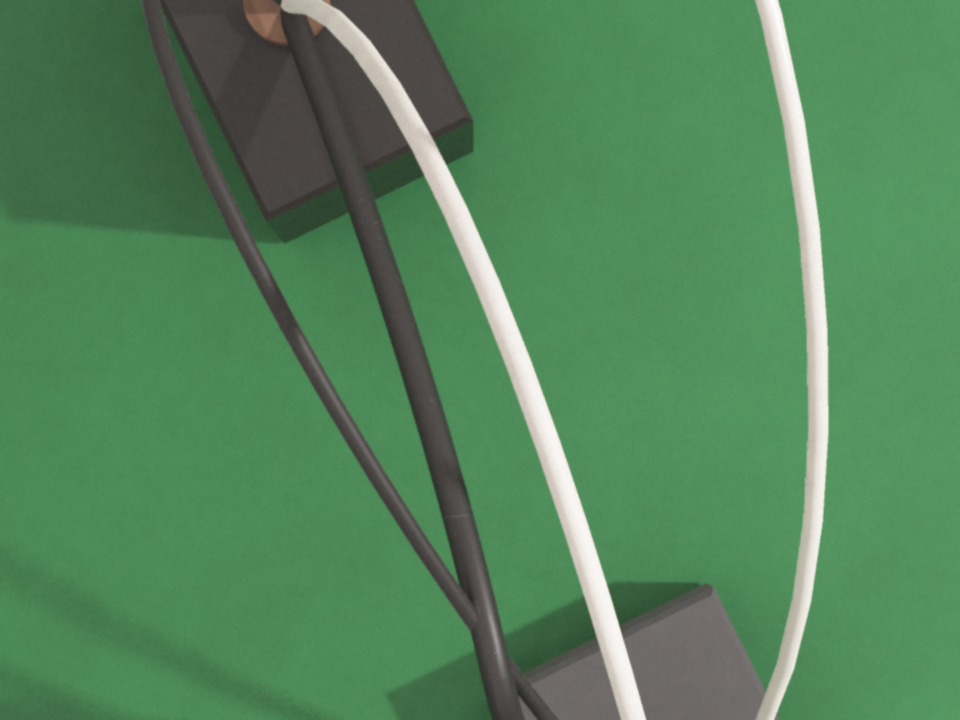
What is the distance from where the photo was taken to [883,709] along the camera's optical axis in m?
0.75

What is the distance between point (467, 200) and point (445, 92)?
76 mm

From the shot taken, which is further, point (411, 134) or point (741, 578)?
point (741, 578)

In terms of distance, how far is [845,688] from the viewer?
747 millimetres

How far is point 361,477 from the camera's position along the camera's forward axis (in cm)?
75.1

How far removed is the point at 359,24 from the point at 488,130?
3.35 inches

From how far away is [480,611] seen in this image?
592 millimetres

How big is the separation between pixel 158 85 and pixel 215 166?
0.720ft

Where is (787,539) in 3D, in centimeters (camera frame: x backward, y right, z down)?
(-75.0, 10.6, 6.2)

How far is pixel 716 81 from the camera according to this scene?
0.76 m

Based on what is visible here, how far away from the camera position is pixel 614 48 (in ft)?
2.49

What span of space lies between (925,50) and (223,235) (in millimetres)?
253

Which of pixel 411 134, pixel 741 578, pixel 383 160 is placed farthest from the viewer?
pixel 741 578

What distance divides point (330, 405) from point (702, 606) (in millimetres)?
208

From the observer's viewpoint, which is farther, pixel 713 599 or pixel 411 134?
pixel 713 599

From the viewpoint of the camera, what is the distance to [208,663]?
747 millimetres

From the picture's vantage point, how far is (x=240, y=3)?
68.7 centimetres

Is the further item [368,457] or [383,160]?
[383,160]

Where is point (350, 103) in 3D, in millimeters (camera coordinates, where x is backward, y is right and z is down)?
(-686, -41, -81)

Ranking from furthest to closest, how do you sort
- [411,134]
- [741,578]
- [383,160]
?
[741,578]
[383,160]
[411,134]

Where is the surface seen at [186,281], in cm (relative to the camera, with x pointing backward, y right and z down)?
(-75.4, -10.2, -2.7)

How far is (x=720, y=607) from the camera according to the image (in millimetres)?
721

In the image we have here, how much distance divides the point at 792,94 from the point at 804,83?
28.4cm
